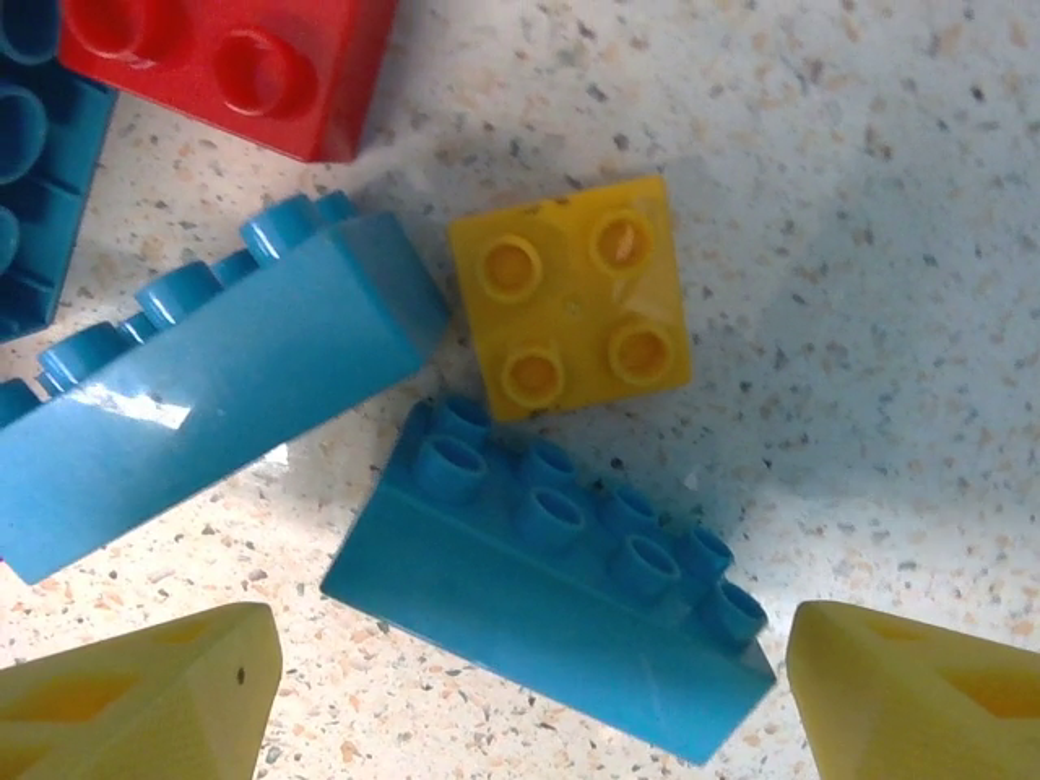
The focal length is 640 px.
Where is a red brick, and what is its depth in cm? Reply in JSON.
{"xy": [228, 57], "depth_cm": 7.1}
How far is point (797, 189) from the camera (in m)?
0.097
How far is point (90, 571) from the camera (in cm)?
12.1
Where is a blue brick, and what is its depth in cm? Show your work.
Location: (553, 602)
Endpoints: (378, 485), (770, 690)
Apparent span = sqrt((770 - 378)^2 + (690 - 485)^2) = 442 px
Physical span ≈ 6.3 cm
Depth = focal length * physical span / apparent span = 640 * 6.3 / 442 = 9.1 cm
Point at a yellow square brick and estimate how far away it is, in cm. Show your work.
Location: (569, 293)
Endpoints: (468, 325), (678, 277)
Apparent span = sqrt((678 - 468)^2 + (325 - 277)^2) = 215 px
Physical span ≈ 3.1 cm
Depth = focal length * physical span / apparent span = 640 * 3.1 / 215 = 9.2 cm
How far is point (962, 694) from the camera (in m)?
0.063
